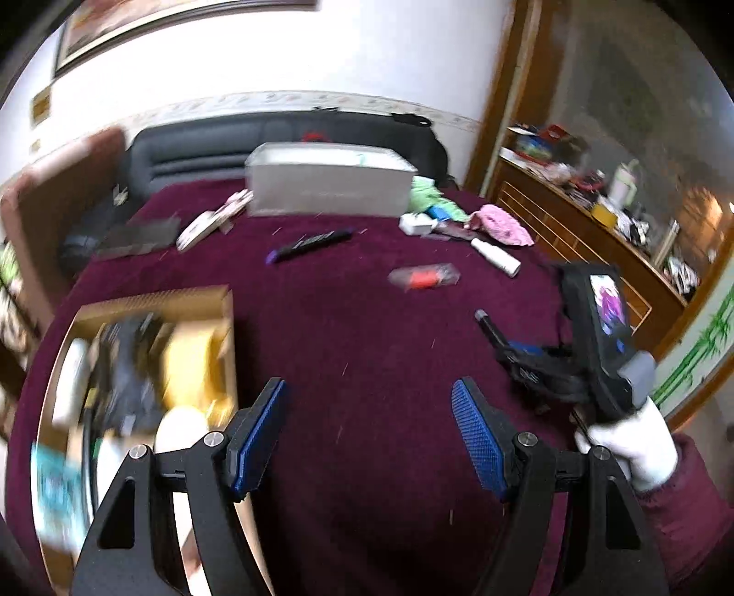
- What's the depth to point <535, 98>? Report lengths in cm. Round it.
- 95 cm
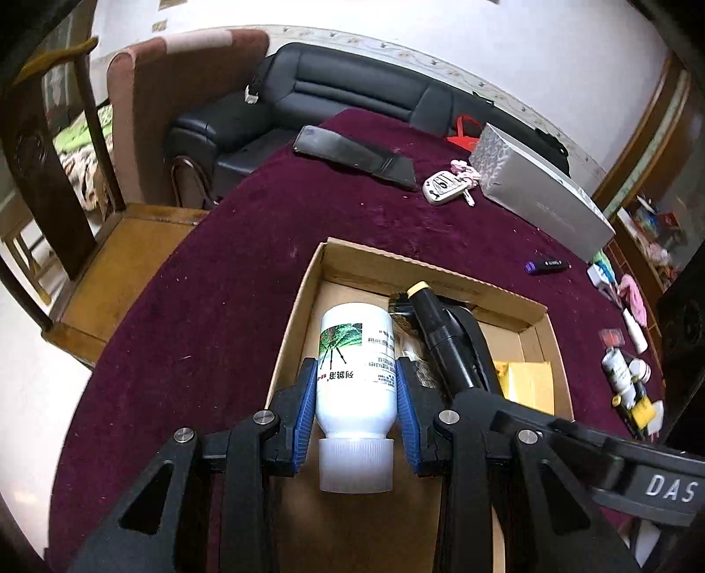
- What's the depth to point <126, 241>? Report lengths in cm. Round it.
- 44 cm
